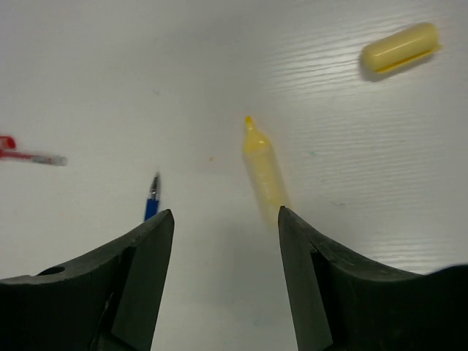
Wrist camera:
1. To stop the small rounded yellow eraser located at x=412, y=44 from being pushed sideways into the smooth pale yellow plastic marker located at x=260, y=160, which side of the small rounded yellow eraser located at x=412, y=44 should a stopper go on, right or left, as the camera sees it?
Left
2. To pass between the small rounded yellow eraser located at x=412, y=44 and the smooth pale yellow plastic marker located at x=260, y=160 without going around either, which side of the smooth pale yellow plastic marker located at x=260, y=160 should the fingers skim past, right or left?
Right
